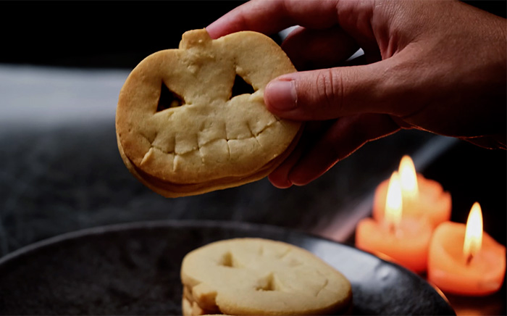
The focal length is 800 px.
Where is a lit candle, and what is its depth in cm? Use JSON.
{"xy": [396, 233], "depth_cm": 45.2}
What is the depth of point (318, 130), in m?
0.41
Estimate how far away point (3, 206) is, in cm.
52.2
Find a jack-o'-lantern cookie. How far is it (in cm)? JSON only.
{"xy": [204, 114], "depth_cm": 33.3}
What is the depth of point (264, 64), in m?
0.34
